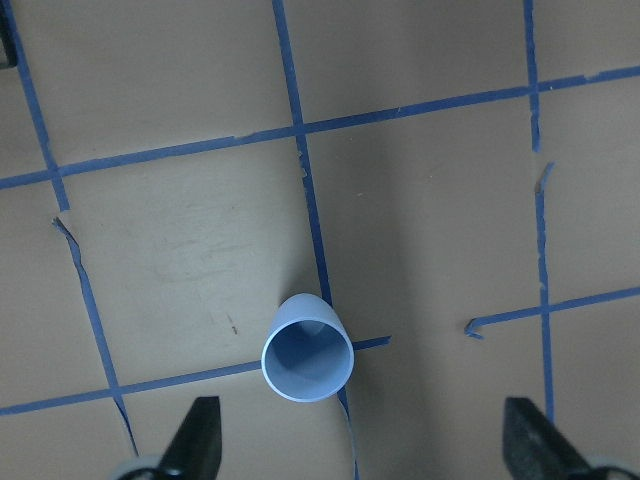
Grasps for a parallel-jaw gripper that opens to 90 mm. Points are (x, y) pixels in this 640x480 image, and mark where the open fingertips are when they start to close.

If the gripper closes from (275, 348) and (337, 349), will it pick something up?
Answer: No

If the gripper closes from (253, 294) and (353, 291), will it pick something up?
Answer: No

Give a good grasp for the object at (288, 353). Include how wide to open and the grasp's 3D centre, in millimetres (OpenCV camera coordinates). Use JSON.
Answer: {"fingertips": [[256, 352], [355, 339]], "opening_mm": 90, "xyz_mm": [-15, 95, 422]}

